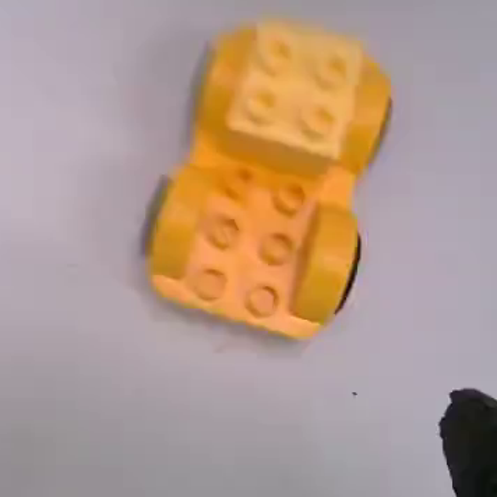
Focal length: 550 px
The fingertips would draw even with the lighter yellow block at (296, 92) after a forward move of 3.2 inches.
Seen from the wrist camera, the lighter yellow block at (296, 92) sits off the gripper axis vertically, at 1.5 inches up.
To bring the tool in line with the lighter yellow block at (296, 92), nudge it right.
